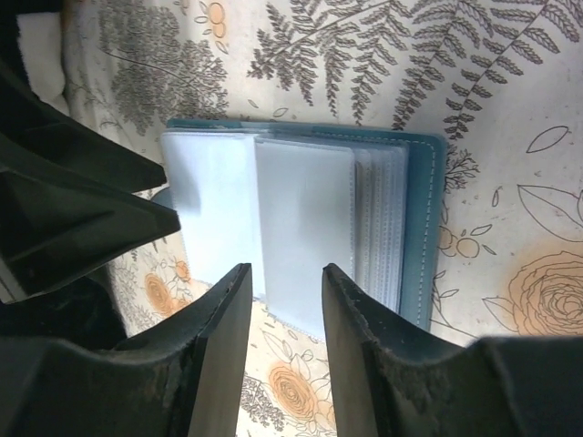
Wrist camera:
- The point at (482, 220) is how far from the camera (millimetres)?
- 142 millimeters
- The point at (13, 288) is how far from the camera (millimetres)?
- 172 millimeters
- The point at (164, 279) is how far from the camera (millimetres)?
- 317 millimeters
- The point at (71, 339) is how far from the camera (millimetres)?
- 376 millimeters
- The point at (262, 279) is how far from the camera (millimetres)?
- 213 millimeters
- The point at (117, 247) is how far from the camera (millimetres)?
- 199 millimeters
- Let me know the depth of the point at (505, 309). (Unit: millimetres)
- 146 millimeters
